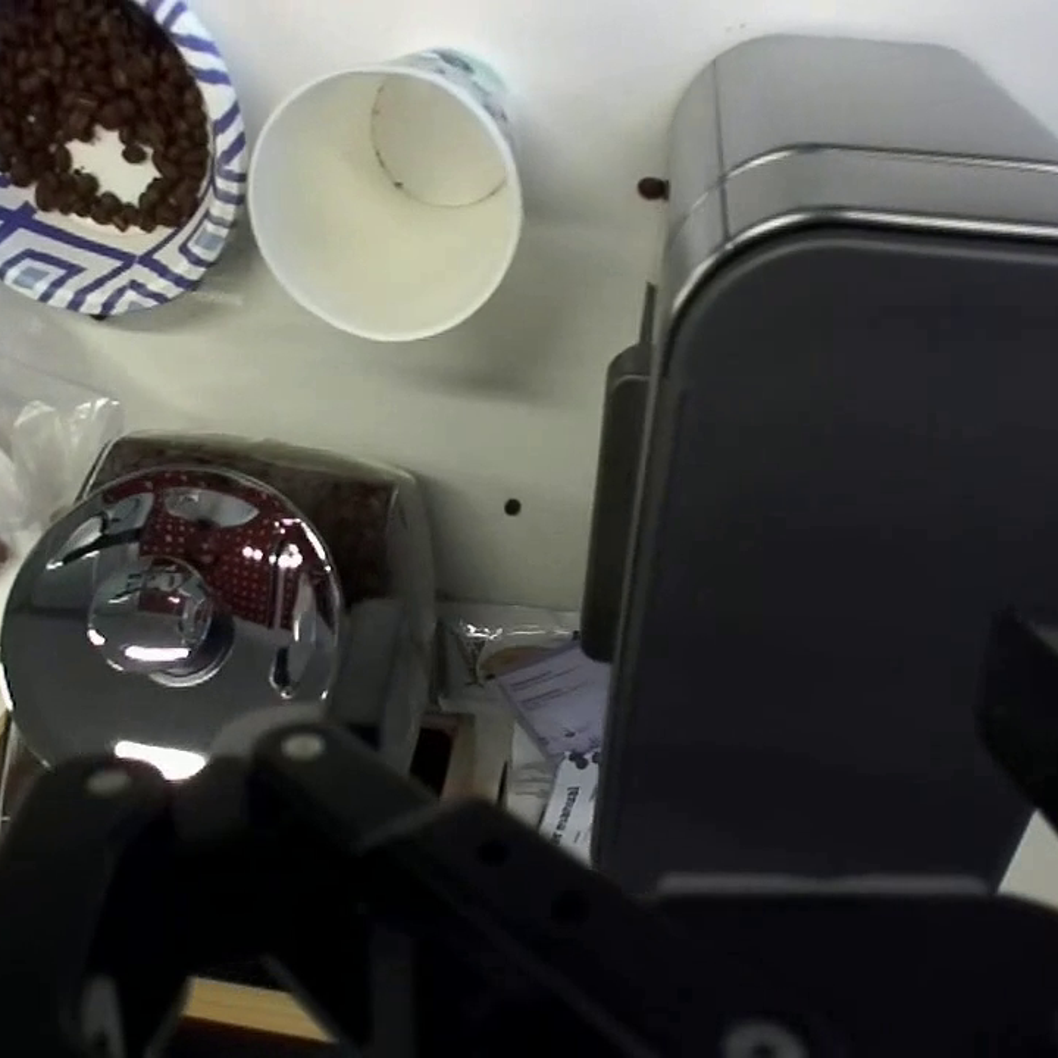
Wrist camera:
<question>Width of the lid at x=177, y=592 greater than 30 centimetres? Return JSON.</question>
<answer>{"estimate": false}</answer>
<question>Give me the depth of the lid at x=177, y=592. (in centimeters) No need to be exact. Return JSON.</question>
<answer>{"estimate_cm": 39}</answer>
